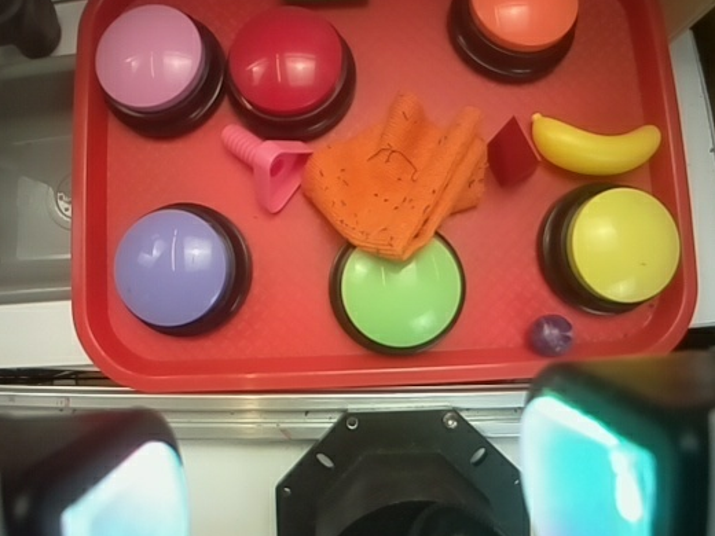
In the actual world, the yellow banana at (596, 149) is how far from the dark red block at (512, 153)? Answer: 6.3 cm
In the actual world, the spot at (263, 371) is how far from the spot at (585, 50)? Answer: 31.7 cm
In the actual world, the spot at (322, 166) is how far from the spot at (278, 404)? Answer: 15.3 cm
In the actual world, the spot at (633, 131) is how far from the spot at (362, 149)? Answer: 19.4 cm
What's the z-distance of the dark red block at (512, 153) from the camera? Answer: 26.8 cm
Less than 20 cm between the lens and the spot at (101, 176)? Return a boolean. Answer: false
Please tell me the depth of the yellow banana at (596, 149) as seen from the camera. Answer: 28.5 cm
